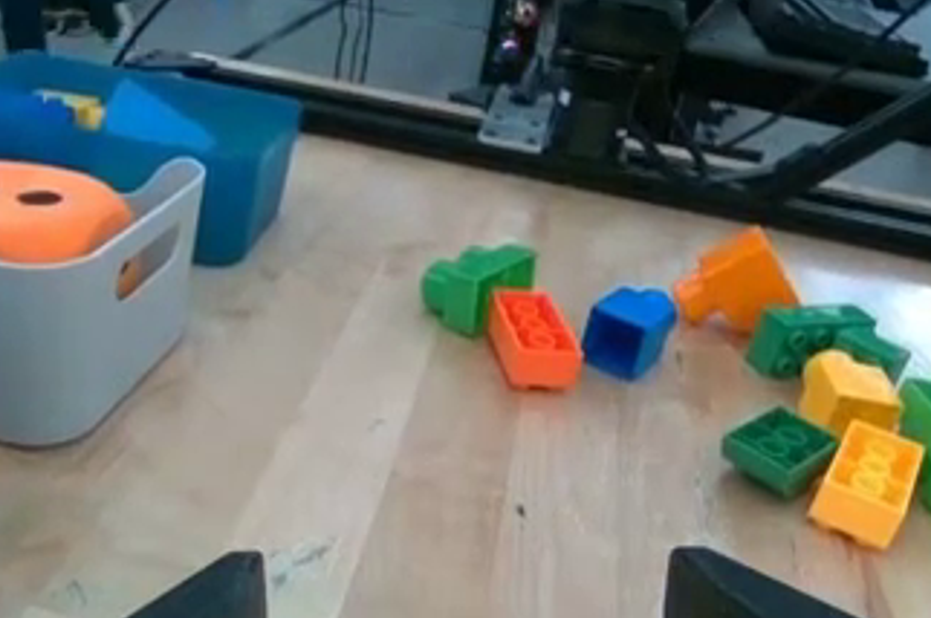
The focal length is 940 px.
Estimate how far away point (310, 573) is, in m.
0.338
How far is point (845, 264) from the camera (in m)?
0.658
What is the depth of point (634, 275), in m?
0.591
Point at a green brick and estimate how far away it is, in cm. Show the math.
Position in the image: (776, 449)
Edge pixels: (739, 428), (823, 473)
Size in pixels = √((823 − 739)² + (473 − 428)²) = 95 px
Actual size ≈ 4.0 cm
Distance = focal length × actual size / size in pixels = 940 × 4.0 / 95 = 39.6 cm
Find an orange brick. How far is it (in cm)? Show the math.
Position in the image: (865, 492)
Edge pixels: (831, 467), (910, 503)
Size in pixels = √((910 − 831)² + (503 − 467)²) = 87 px
Actual size ≈ 3.4 cm
Distance = focal length × actual size / size in pixels = 940 × 3.4 / 87 = 36.7 cm
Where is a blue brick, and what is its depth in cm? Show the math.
Position in the image: (634, 316)
Edge pixels: (608, 373), (645, 289)
Size in pixels = √((645 − 608)² + (373 − 289)²) = 92 px
Actual size ≈ 4.9 cm
Distance = focal length × actual size / size in pixels = 940 × 4.9 / 92 = 50.1 cm
